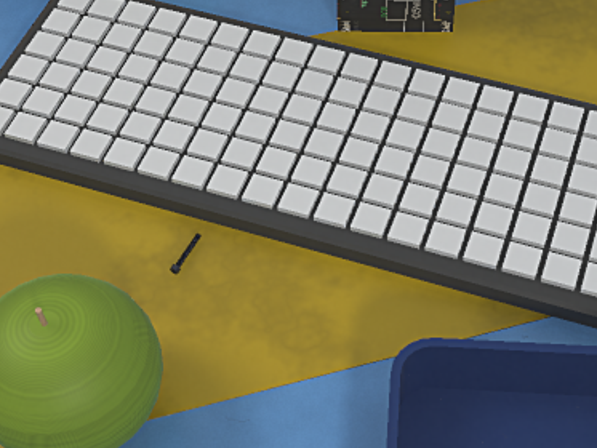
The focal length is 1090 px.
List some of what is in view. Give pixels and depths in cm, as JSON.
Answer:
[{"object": "keyboard", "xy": [416, 172], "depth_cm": 54.8}]

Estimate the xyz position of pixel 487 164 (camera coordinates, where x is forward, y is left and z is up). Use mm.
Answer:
(548, -96, 30)

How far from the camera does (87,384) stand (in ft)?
1.419

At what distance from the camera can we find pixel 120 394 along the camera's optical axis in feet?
1.445

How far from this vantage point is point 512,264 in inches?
20.15

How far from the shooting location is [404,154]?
555 mm

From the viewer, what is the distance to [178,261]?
1.770 feet

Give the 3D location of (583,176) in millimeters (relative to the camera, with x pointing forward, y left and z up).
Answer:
(541, -143, 24)

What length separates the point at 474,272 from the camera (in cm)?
51.4

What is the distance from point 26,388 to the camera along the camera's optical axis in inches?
16.92

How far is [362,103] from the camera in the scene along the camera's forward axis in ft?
1.906
